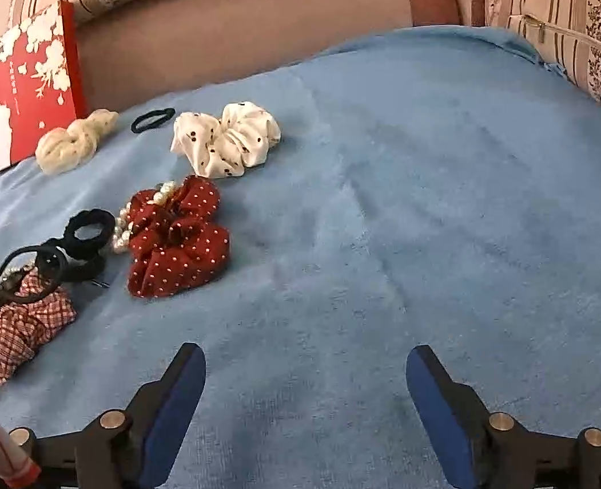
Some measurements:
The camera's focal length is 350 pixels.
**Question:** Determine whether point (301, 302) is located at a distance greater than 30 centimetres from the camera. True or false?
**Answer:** false

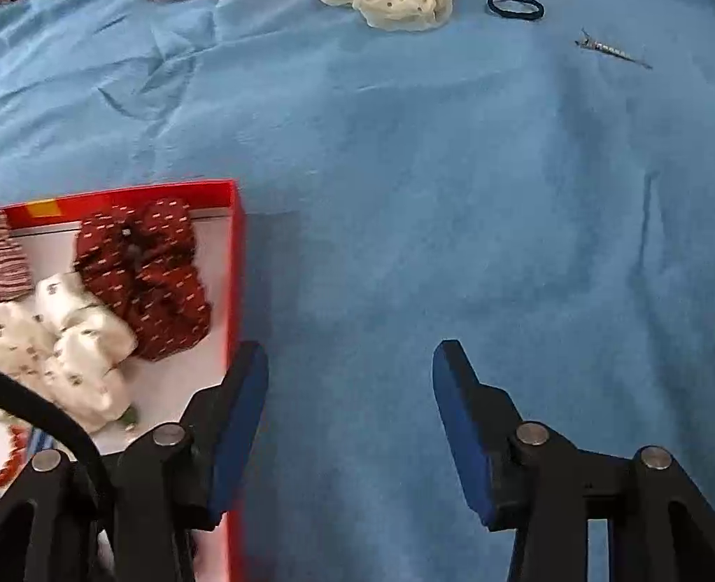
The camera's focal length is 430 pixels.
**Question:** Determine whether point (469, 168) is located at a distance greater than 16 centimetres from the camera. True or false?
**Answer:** true

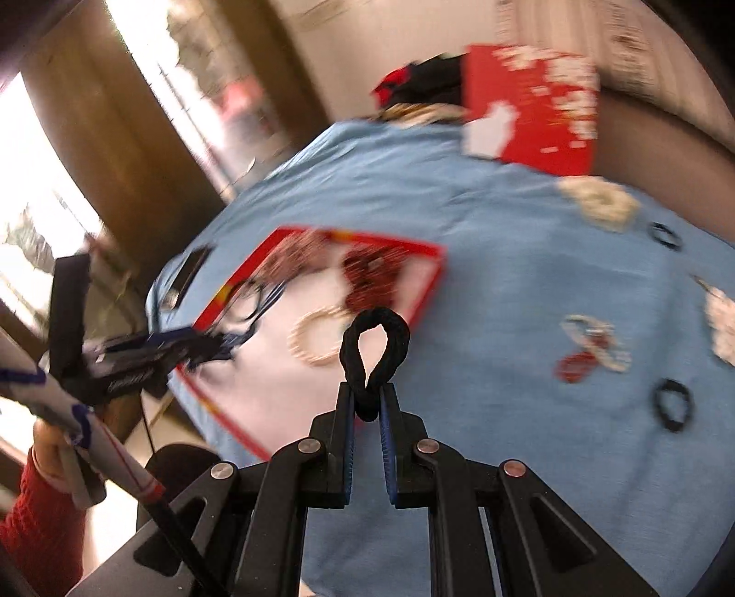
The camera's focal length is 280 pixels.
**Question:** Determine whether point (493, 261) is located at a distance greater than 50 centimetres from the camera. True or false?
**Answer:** false

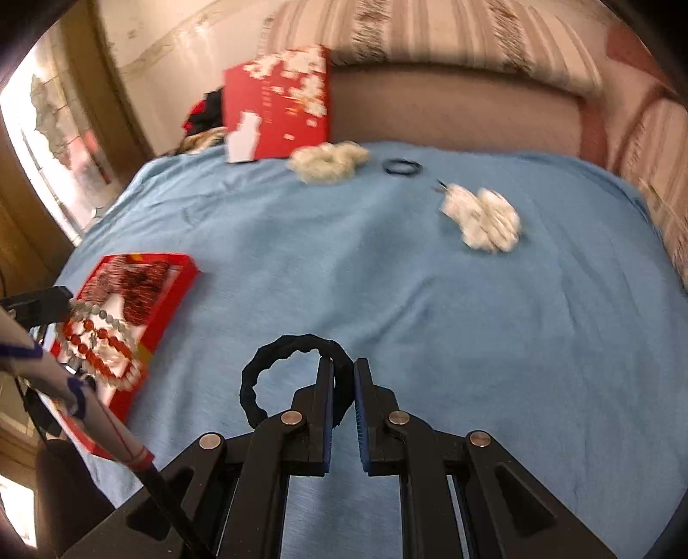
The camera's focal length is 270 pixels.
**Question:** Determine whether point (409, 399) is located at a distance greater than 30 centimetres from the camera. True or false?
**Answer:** false

